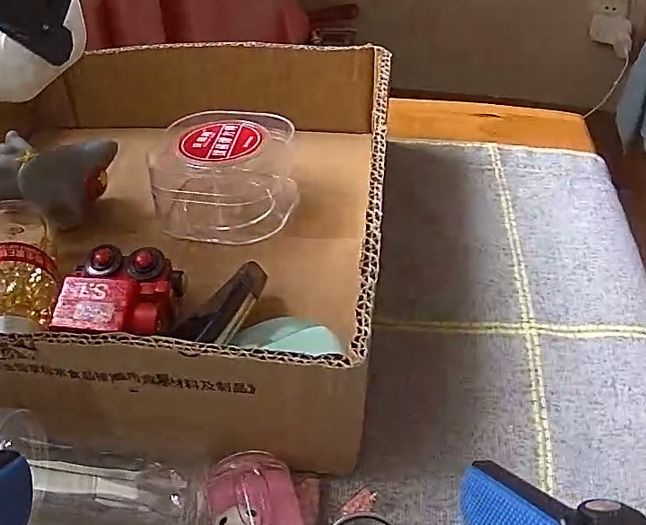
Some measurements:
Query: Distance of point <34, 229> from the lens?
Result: 30.3 cm
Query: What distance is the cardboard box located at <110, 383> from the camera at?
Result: 23.1 cm
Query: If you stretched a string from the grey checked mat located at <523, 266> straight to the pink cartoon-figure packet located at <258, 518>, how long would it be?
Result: 20.7 cm
